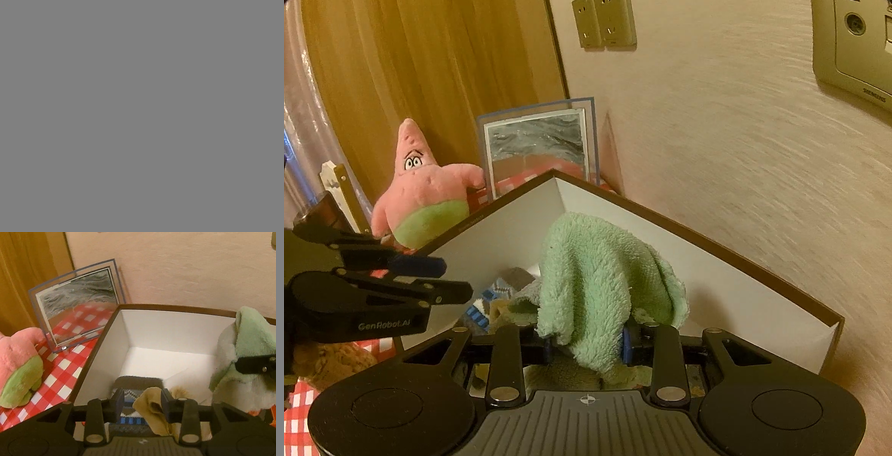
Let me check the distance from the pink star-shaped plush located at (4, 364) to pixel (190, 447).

About 0.329 m, straight-line.

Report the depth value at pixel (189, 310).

It's 0.264 m away.

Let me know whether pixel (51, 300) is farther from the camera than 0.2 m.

Yes.

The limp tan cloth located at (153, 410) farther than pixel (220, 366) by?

It's 0.061 m deeper.

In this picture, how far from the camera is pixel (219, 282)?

Close to 0.270 m.

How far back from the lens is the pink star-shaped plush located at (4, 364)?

Roughly 0.233 m.

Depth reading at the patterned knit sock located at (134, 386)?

I'd say 0.271 m.

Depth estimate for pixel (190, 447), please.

0.054 m from the camera.

